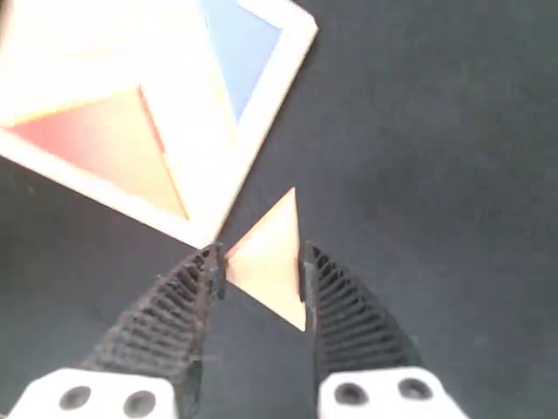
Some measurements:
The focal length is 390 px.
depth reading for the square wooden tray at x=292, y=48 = 18 centimetres.
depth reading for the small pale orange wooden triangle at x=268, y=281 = 12 centimetres.
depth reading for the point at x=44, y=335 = 22 centimetres.
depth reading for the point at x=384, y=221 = 21 centimetres.
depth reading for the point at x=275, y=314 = 22 centimetres.
